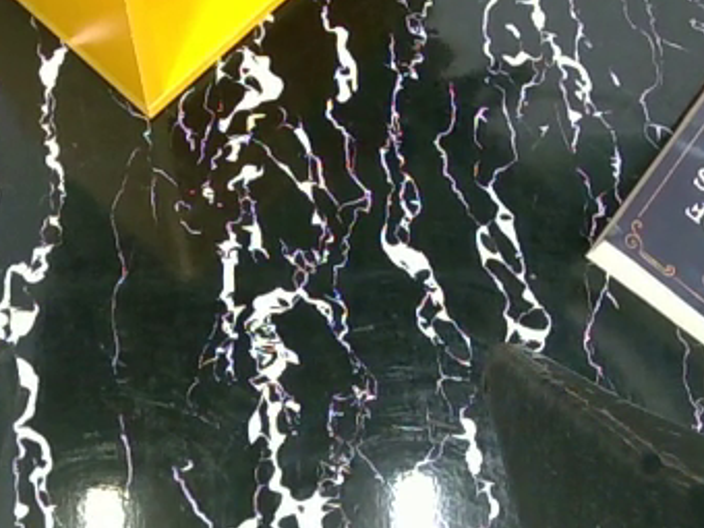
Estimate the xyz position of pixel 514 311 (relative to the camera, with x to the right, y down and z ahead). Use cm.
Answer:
(8.9, 2.6, 46.1)

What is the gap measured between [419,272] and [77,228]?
0.194 metres

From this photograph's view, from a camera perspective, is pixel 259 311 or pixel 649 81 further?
pixel 649 81

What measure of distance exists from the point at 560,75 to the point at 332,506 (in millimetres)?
294

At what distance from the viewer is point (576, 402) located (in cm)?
11.5

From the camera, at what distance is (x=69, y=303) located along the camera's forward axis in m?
0.429

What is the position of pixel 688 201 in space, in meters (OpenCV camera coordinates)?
(0.186, -0.035, 0.467)

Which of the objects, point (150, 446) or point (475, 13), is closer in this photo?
point (150, 446)

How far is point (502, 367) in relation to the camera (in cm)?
14.9

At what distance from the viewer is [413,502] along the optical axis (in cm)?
42.2

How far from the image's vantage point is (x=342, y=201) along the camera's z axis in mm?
468

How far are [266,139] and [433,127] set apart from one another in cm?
10.1

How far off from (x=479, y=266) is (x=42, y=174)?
0.837ft

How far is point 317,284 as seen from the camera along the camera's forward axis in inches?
17.73

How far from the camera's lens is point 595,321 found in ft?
1.528

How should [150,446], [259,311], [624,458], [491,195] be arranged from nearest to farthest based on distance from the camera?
[624,458] → [150,446] → [259,311] → [491,195]

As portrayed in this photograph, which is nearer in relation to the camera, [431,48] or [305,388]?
[305,388]

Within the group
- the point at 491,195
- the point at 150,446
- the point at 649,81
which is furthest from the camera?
the point at 649,81

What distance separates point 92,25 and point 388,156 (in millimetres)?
183

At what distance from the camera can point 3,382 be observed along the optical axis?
0.442ft

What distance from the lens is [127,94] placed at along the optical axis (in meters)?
0.461

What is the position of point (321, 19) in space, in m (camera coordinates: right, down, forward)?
(-0.019, -0.153, 0.504)

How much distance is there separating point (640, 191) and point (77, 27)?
32.6cm
